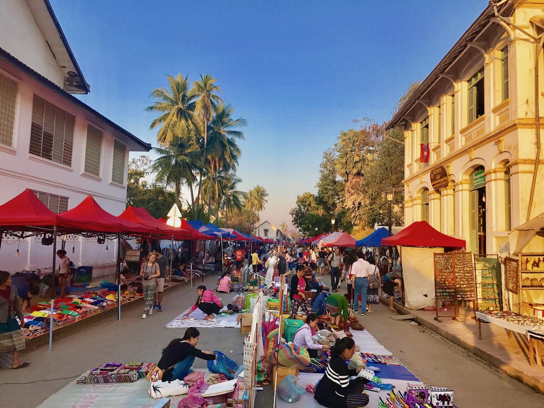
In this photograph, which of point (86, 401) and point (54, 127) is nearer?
point (86, 401)

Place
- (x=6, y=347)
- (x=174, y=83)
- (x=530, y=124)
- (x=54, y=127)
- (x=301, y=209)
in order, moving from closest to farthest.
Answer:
(x=6, y=347)
(x=530, y=124)
(x=54, y=127)
(x=174, y=83)
(x=301, y=209)

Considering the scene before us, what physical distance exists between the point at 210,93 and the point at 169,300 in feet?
102

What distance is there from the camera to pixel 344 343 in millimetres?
4953

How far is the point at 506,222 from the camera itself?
10617mm

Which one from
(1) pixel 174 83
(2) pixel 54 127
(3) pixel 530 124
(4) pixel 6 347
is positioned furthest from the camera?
(1) pixel 174 83

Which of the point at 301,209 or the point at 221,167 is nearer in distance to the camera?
the point at 221,167

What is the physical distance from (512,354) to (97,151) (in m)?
18.5

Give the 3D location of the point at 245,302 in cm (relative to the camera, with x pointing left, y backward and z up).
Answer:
(86, -1180, -321)

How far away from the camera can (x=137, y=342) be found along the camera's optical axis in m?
7.99

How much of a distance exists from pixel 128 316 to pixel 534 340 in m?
9.94

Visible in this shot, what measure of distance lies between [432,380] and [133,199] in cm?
3621

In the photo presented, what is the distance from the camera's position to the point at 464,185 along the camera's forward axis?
13.1m

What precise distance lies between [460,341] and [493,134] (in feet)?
20.5

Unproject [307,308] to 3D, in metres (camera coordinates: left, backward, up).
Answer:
(-1.03, -10.53, -3.05)

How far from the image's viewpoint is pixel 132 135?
1992cm

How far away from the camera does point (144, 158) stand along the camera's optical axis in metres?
41.4

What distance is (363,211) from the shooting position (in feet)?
110

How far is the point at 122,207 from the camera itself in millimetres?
21062

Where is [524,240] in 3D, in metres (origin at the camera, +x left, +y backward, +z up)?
(-5.98, -8.59, -0.88)

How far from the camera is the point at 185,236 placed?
17.9 m

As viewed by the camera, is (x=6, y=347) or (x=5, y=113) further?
(x=5, y=113)

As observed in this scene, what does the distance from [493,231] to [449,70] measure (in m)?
6.47
